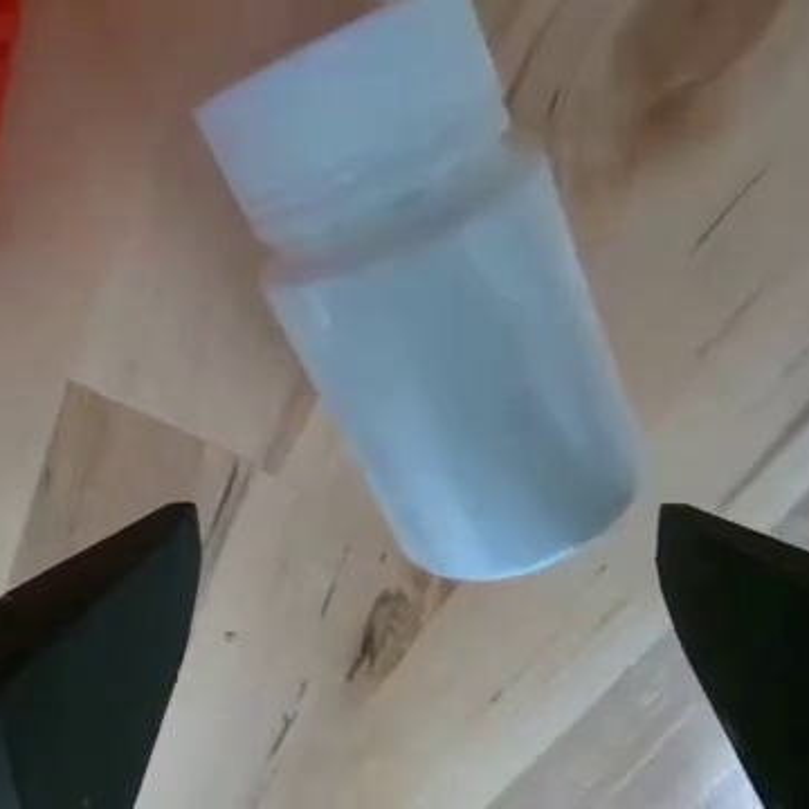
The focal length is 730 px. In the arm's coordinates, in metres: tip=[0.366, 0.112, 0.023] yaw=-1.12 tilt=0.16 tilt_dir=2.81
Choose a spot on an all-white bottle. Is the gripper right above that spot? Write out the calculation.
All-white bottle: at (423, 338)
Where the gripper would land: (440, 530)
Offset right in the image ≈ -0.004 m
Offset up in the image ≈ 0.034 m
Image right, in the arm's axes = (cos(yaw), sin(yaw)) = (cos(-1.12), sin(-1.12)) = (0.436, -0.900)
Image up, in the arm's axes = (-sin(yaw), cos(yaw)) = (0.900, 0.436)
Move = offset right × image right + offset up × image up = -0.004 × (0.436, -0.900) + 0.034 × (0.900, 0.436) = (0.029, 0.018) m
Target = tip + move = (0.366, 0.112) + (0.029, 0.018) = (0.395, 0.130) m
Distance to move = √(0.029² + 0.018²) = 0.034 m
Lined up (within 0.02 m)? 0.034 ≥ 0.02, so no
